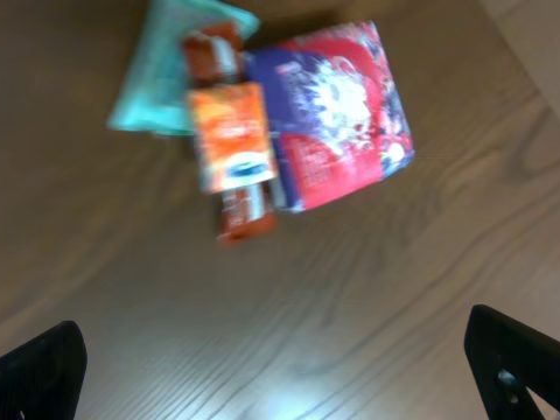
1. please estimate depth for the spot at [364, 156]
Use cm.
Approximately 30.6 cm.
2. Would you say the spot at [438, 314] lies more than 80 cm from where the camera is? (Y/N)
N.
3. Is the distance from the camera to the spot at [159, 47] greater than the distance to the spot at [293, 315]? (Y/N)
N.
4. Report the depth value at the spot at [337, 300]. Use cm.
Approximately 36.5 cm.
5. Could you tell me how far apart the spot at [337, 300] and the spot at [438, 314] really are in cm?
Approximately 11.2 cm.
